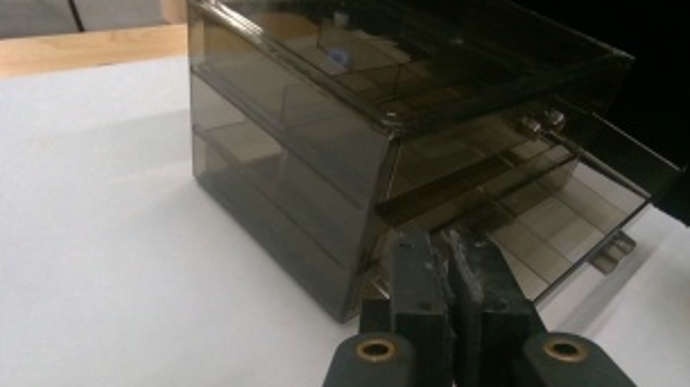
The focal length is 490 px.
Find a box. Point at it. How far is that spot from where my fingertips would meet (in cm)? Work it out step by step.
Where the fingertips would meet: at (433, 275), depth ≈ 11.2 cm
Box: at (437, 107), depth ≈ 19.0 cm
Forward = object depth - fingertip depth = 19.0 - 11.2 = 7.8 cm
Right of the fingertips ≈ 0.9 cm
Down from the fingertips ≈ -6.4 cm
Straight-line distance = √(forward² + right² + down²) = √(7.8² + 0.9² + (-6.4)²) = 10.1 cm
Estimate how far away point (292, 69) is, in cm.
18.8
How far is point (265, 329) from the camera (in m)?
0.228
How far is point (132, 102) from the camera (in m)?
0.337
